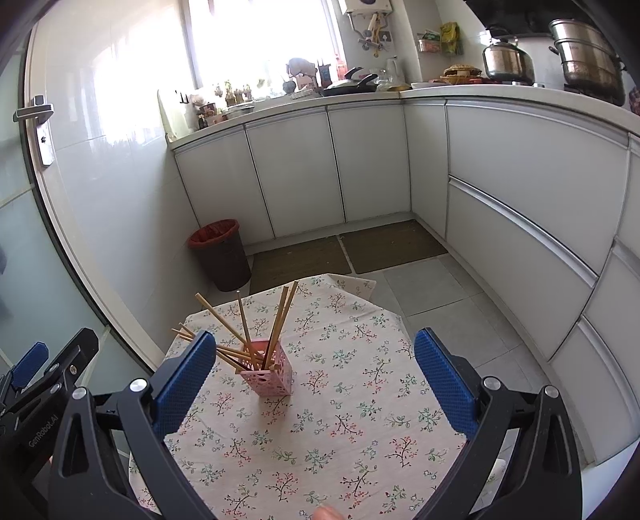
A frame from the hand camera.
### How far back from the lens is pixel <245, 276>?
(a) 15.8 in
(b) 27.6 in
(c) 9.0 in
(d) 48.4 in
(d) 48.4 in

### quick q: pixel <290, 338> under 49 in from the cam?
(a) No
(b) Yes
(b) Yes

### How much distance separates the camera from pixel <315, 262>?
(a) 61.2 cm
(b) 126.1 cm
(b) 126.1 cm

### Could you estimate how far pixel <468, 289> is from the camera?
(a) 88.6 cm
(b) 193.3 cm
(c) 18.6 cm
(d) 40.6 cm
(a) 88.6 cm

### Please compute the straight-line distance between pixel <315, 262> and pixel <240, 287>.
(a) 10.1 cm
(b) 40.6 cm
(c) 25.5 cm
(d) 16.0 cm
(b) 40.6 cm

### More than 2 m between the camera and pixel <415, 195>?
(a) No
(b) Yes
(a) No

